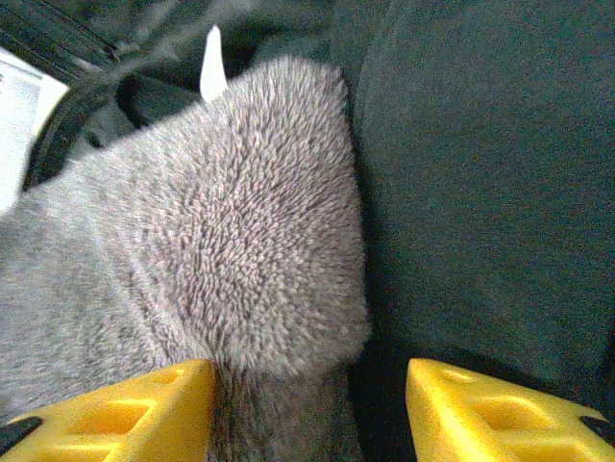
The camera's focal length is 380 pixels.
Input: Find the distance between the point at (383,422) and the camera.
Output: about 10 cm
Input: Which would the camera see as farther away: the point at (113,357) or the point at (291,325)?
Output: the point at (113,357)
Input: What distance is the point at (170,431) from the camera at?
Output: about 7 cm
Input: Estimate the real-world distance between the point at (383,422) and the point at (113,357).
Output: about 8 cm
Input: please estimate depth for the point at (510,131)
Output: about 8 cm
